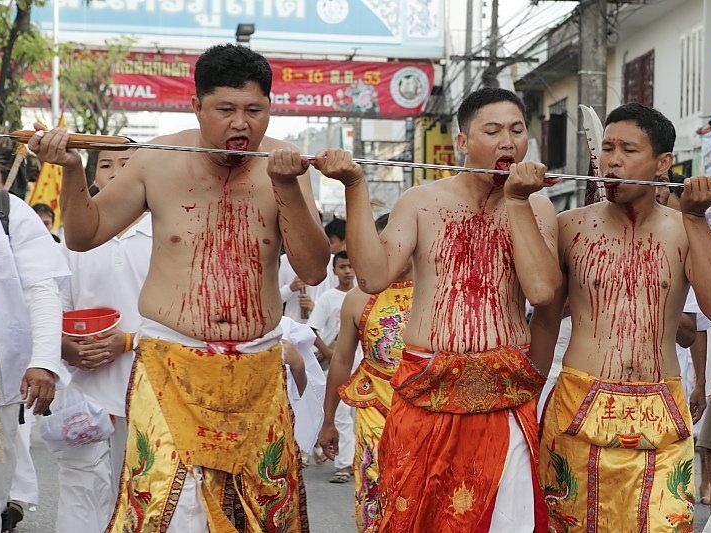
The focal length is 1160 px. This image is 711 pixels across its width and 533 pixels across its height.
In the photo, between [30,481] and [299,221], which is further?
[30,481]

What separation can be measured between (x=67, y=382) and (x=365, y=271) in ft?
5.09

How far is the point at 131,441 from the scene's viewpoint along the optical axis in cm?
406

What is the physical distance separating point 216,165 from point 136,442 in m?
1.02

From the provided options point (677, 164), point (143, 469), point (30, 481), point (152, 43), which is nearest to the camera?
point (143, 469)

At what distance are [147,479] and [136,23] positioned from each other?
21.4 meters

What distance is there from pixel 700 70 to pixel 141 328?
49.7 ft

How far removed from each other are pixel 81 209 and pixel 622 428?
2041 mm

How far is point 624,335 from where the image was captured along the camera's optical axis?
4179mm

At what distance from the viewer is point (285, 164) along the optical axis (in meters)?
3.81

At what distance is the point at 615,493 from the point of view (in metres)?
4.13

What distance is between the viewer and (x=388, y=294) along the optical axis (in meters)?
6.08

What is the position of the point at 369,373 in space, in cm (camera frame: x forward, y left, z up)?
(597, -7, -55)

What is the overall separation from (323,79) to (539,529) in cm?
1995

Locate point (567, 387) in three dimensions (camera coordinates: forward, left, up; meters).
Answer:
(4.24, -0.77, -0.44)

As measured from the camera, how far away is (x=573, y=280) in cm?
432

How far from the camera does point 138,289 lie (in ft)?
18.5

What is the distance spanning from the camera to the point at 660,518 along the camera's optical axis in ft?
13.3

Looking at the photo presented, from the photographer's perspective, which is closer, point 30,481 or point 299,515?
point 299,515

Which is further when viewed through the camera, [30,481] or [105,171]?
[30,481]

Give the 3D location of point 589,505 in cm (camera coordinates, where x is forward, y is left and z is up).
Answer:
(416, -84, -86)

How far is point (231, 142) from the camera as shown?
4.06 meters

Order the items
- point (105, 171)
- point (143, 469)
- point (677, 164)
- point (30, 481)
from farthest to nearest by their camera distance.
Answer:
point (677, 164)
point (30, 481)
point (105, 171)
point (143, 469)
